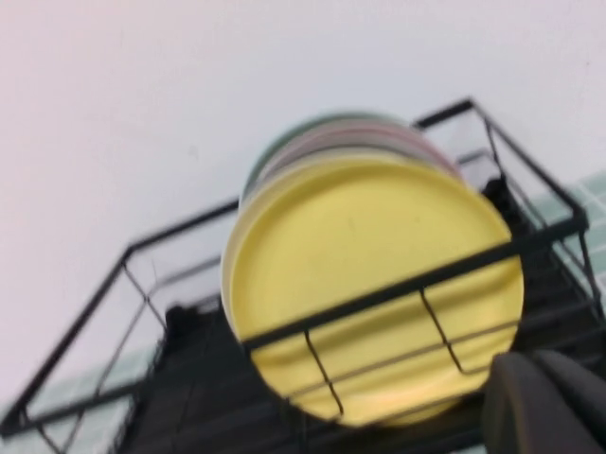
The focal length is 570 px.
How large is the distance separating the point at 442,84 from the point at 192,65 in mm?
239

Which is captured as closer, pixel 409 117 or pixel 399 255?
pixel 399 255

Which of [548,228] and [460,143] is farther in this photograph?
[460,143]

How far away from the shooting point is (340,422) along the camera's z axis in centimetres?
41.8

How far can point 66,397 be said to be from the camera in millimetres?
693

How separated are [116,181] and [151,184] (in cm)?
3.6

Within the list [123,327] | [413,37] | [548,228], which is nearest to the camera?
[548,228]

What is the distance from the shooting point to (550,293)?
0.450 m

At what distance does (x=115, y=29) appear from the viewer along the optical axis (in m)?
0.536

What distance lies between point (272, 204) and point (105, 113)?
284 mm

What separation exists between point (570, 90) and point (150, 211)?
0.439 meters

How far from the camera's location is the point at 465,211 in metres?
0.370

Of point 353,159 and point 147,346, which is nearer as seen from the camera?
point 353,159

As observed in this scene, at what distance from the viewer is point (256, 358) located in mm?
400

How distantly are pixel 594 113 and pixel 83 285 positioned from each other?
22.52 inches

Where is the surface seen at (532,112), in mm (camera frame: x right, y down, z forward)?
(231, -119, 562)

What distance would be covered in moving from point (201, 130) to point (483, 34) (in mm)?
283

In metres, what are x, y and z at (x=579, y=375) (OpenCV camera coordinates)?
(0.050, 0.025, 0.101)

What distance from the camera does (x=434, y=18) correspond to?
52.3cm

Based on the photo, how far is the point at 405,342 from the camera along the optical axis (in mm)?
410

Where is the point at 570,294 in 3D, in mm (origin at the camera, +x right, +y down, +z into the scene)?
(209, 46, 439)

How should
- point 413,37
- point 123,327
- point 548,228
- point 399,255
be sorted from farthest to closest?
point 123,327, point 413,37, point 399,255, point 548,228

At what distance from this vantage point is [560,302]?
0.439 metres
